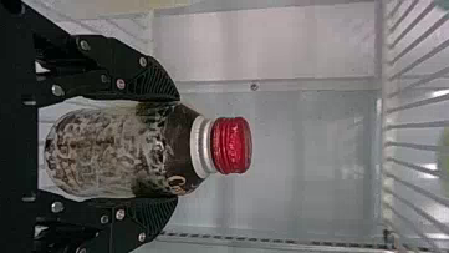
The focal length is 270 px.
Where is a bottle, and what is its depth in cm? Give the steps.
Position in the image: (143, 151)
Edges: (45, 154), (251, 146)
Size in pixels = √((251 - 45)² + (154 - 146)²) = 206 px
Physical size ≈ 13.4 cm
Depth = focal length · physical size / size in pixels = 270 · 13.4 / 206 = 17.6 cm
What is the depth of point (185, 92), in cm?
34.7
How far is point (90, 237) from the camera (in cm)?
11.3
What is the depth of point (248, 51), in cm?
32.7
